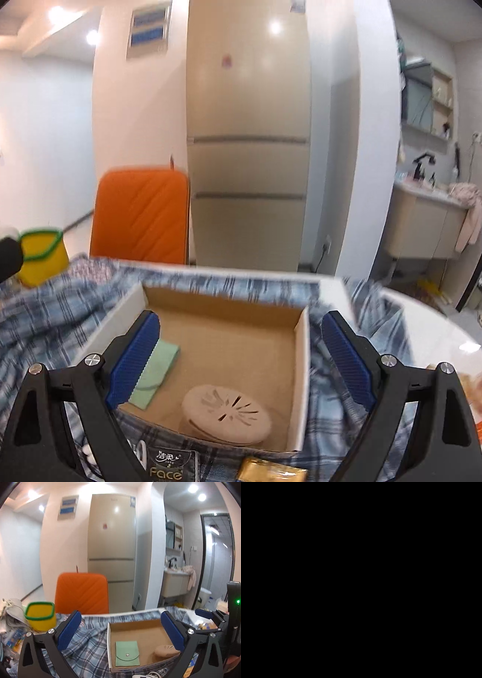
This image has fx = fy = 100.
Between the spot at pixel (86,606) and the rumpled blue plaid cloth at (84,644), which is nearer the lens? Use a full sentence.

Between the spot at pixel (86,606) and the rumpled blue plaid cloth at (84,644), the nearer to the camera turns out to be the rumpled blue plaid cloth at (84,644).

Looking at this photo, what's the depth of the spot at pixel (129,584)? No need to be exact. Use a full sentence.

The camera is separated from the spot at pixel (129,584) by 1.08 m.

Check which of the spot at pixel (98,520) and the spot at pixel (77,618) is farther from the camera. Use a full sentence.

Given the spot at pixel (98,520) and the spot at pixel (77,618), the farther one from the lens is the spot at pixel (98,520).

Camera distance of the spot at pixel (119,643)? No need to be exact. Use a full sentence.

In camera coordinates, the spot at pixel (119,643) has a depth of 0.26 m.

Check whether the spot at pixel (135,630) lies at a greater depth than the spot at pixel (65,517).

No.

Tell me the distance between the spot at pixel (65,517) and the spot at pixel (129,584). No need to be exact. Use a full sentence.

distance from the spot at pixel (65,517) to the spot at pixel (129,584) is roughly 1.44 m

